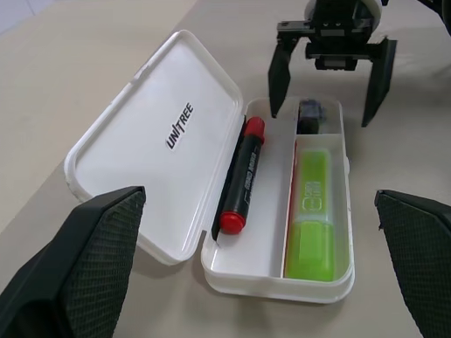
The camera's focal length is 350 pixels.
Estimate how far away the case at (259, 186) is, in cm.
20.0
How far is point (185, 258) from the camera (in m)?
0.19
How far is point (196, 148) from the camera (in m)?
0.25
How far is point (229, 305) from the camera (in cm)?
19.4
